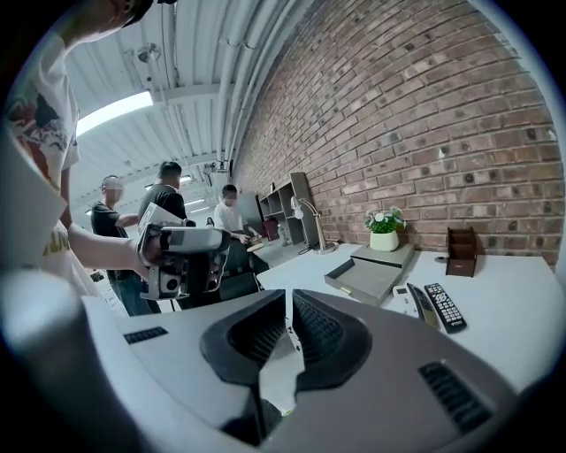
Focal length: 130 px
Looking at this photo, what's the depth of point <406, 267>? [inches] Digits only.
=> 15.8
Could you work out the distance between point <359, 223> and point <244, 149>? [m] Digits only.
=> 2.355
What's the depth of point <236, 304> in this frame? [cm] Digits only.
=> 8.0
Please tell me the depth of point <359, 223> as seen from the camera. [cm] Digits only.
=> 73.9
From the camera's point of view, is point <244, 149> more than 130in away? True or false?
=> false
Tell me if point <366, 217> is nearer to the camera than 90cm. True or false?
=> true
